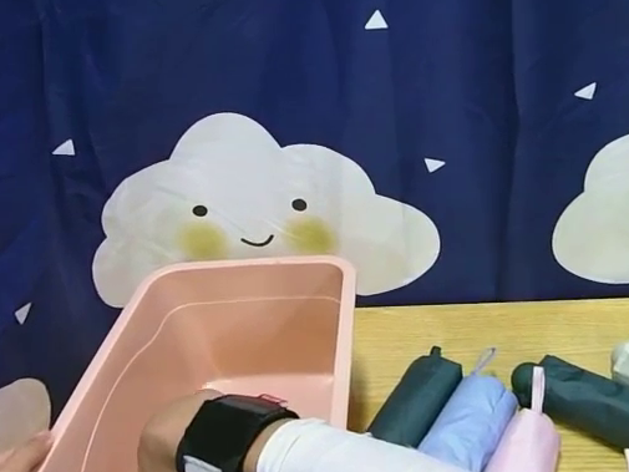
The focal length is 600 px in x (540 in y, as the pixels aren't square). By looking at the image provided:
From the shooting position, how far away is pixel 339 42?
2.064 ft

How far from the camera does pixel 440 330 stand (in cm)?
75.4

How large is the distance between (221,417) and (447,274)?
452 mm

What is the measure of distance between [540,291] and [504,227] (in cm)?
11.9

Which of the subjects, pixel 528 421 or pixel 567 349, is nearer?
pixel 528 421

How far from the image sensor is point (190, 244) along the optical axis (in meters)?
0.798

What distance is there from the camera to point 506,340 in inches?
28.02

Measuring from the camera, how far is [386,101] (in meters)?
0.657

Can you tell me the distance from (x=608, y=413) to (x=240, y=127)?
50.9 centimetres

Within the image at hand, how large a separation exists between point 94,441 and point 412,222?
0.416 metres

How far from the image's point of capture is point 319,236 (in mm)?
769

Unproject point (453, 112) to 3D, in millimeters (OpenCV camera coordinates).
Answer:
(159, -156, 657)

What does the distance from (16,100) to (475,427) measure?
54.4 centimetres

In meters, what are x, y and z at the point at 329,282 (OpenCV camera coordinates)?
(0.017, 0.051, 0.623)

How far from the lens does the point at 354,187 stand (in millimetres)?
713

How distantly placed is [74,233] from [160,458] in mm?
354

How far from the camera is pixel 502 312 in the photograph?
30.01 inches

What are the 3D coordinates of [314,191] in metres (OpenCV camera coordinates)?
(0.001, -0.062, 0.732)

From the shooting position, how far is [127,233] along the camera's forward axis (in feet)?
2.545

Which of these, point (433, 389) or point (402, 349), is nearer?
point (433, 389)
